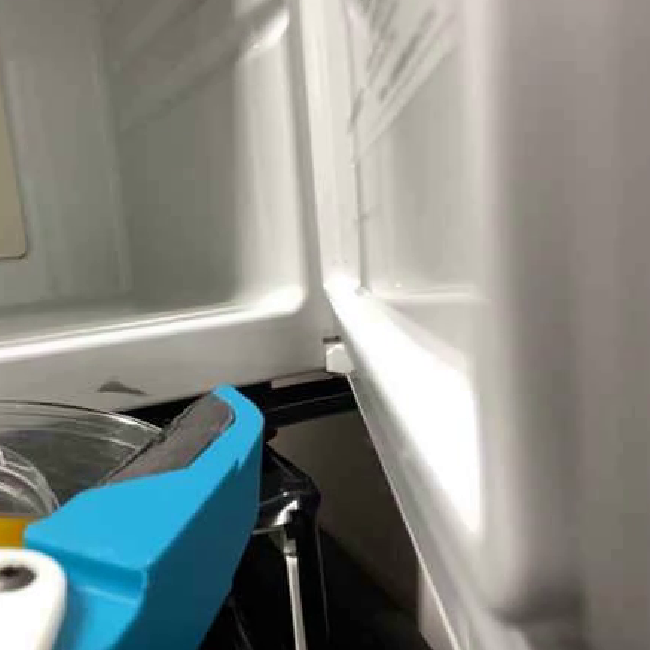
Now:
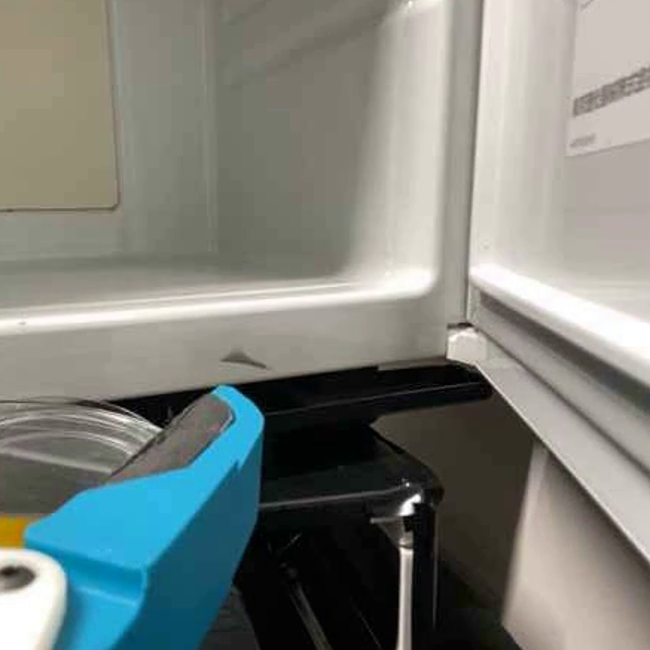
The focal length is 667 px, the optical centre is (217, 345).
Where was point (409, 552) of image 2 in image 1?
[294, 560]
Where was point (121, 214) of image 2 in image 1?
[30, 263]
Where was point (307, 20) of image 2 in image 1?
[180, 65]
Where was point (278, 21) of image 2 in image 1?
[158, 68]
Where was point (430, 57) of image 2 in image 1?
[276, 92]
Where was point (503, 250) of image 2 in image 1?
[349, 263]
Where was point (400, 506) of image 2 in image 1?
[279, 514]
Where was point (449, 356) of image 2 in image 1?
[329, 368]
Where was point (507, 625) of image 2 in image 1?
[422, 630]
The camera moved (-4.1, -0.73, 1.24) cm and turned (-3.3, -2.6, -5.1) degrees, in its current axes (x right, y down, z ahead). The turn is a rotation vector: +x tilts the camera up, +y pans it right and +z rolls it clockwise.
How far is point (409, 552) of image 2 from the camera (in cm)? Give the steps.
Match in image 1: (294, 560)
Lens distortion: small
Corrected for the turn = (294, 560) rotated by (3.3, 2.6, 5.1) degrees = (306, 527)
Disparity in x = 306 − 409 = -103 px
Pixels from centre = 306 − 217 = 89 px
Depth = (focal length × move right − pixels from centre × move ahead) ÷ disparity = (667 × (-4.1) − 89 × 1.24) ÷ (-103) = (-2734.7 − 110.36) ÷ (-103) = -2845.06 ÷ (-103) = 27.6 cm
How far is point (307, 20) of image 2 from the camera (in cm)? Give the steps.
Match in image 1: (180, 65)
Lens distortion: small
Corrected for the turn = (180, 65) rotated by (3.3, 2.6, 5.1) degrees = (237, 18)
Disparity in x = 237 − 307 = -70 px
Pixels from centre = 237 − 217 = 20 px
Depth = (focal length × move right − pixels from centre × move ahead) ÷ disparity = (667 × (-4.1) − 20 × 1.24) ÷ (-70) = (-2734.7 − 24.8) ÷ (-70) = -2759.5 ÷ (-70) = 39.4 cm
